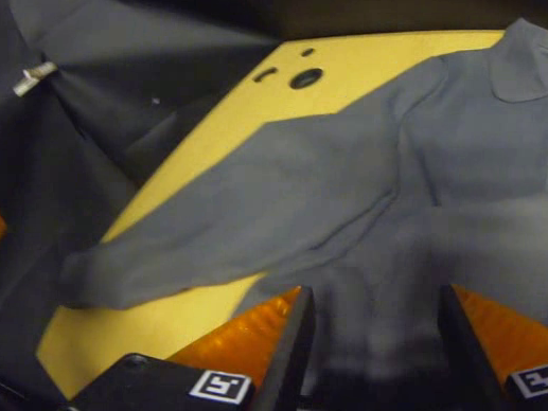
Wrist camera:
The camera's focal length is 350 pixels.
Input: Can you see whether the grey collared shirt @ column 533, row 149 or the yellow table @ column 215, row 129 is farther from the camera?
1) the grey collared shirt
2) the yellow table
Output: 2
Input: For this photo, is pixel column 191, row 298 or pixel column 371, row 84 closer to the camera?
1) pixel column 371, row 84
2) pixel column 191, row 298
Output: 2
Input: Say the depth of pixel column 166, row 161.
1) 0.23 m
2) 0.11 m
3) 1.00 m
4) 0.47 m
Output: 4
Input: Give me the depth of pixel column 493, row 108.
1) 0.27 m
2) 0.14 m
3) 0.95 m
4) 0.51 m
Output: 1
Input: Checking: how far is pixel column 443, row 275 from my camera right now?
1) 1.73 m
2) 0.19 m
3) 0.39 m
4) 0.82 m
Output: 2
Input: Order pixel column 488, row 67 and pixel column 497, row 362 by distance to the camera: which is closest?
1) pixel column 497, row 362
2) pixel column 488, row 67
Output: 1
